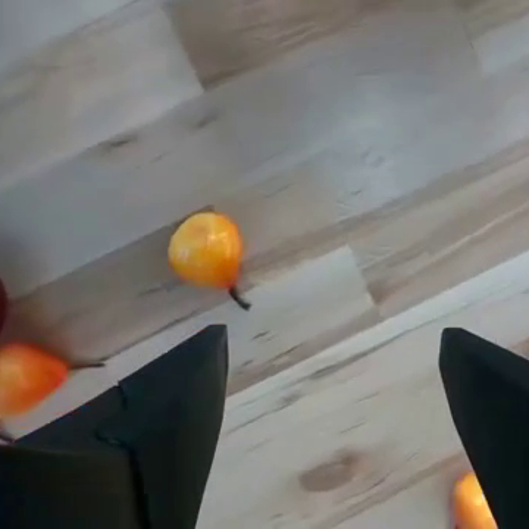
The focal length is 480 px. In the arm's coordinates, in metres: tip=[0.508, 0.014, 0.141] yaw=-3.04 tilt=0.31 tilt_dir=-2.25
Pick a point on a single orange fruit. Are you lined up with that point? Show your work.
Single orange fruit: at (206, 252)
Spot straight below the gripper: (254, 277)
Gap right in the picture: about -0.024 m
Gap up in the picture: about 0.014 m
Picture right, in the arm's axes = (cos(yaw), sin(yaw)) = (cos(-3.04), sin(-3.04)) = (-0.995, -0.101)
Picture up, in the arm's axes = (-sin(yaw), cos(yaw)) = (0.101, -0.995)
Move = gap right * picture right + gap up * picture up = -0.024 * (-0.995, -0.101) + 0.014 * (0.101, -0.995) = (0.025, -0.012) m
Target = tip + move = (0.508, 0.014) + (0.025, -0.012) = (0.533, 0.002) m
Length of the move = sqrt(0.025^2 + (-0.012)^2) = 0.028 m
Lined up (within 0.02 m)? 0.028 >= 0.02, so no
